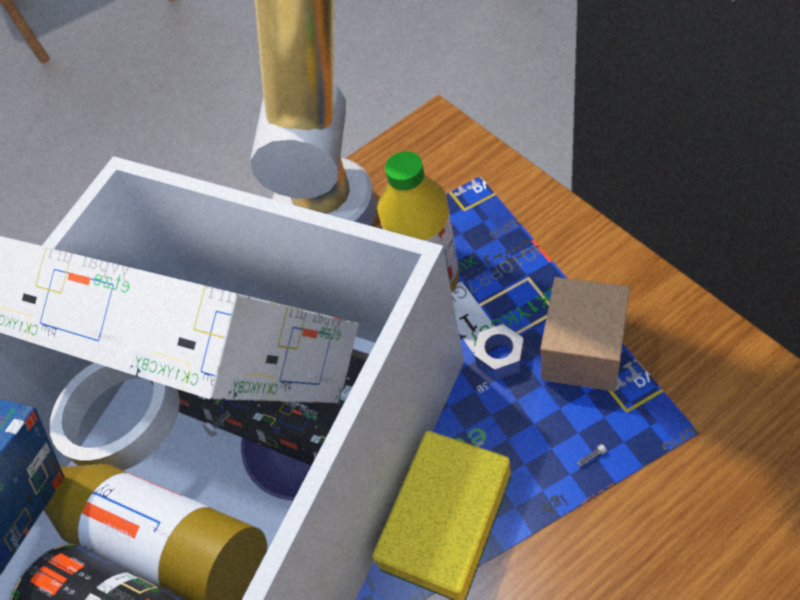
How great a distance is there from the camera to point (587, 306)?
654 mm

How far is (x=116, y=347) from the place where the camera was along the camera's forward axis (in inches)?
20.07

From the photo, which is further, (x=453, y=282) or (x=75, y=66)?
(x=75, y=66)

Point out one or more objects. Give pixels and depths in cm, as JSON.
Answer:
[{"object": "box", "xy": [584, 333], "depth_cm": 64.1}, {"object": "nut", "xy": [494, 340], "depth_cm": 70.1}]

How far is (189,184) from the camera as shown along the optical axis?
0.64 metres

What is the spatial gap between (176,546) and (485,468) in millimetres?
233

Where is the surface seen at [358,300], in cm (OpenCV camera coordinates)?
(-3.5, 0.0, 67.0)

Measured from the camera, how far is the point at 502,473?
0.61 metres

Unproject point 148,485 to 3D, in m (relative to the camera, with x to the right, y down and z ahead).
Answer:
(-0.174, 0.128, 0.556)

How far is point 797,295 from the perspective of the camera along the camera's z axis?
0.98 m

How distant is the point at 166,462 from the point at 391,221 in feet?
0.94

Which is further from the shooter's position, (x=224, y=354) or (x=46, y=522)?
(x=46, y=522)

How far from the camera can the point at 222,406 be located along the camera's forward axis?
630mm

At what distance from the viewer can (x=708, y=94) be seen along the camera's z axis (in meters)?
0.89

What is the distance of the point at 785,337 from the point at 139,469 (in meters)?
0.82

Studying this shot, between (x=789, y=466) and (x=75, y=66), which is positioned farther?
(x=75, y=66)

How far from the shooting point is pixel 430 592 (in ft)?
1.98

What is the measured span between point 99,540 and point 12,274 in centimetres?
19.2
